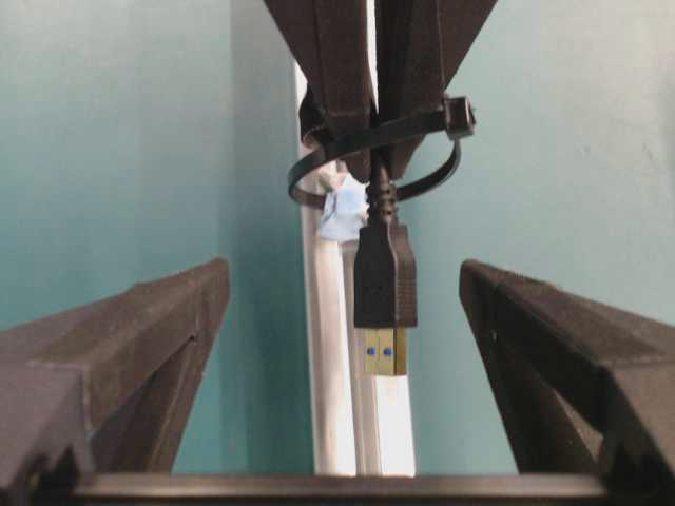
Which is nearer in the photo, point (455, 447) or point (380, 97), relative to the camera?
point (380, 97)

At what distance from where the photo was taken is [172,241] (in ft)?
0.783

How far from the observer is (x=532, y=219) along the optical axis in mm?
249

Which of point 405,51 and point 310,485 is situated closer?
point 310,485

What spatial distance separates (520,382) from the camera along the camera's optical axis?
0.126 meters

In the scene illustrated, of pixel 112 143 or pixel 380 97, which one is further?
pixel 112 143

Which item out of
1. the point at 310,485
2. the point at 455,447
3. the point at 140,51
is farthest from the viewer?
the point at 140,51

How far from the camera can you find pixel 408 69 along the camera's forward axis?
0.479 feet

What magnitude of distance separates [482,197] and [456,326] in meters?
0.049

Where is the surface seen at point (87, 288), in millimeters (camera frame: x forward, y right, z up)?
(234, -83, -14)

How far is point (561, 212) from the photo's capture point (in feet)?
0.820

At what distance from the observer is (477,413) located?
0.764 feet

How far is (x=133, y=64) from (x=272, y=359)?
121mm

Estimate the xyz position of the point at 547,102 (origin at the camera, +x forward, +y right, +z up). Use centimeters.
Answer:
(25.8, 8.5, 5.6)

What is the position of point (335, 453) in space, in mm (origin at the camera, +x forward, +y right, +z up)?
(205, 3, -63)

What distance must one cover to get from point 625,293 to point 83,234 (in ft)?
0.646

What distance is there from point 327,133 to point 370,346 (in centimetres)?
5.6

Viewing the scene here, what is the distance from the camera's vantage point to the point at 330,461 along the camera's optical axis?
0.667 ft

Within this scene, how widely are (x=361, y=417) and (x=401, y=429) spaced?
1.3 centimetres

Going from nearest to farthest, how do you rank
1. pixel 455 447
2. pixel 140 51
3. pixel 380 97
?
pixel 380 97
pixel 455 447
pixel 140 51

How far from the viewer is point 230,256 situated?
9.40 inches

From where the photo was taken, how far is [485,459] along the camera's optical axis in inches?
9.06

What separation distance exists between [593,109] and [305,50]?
0.161 meters
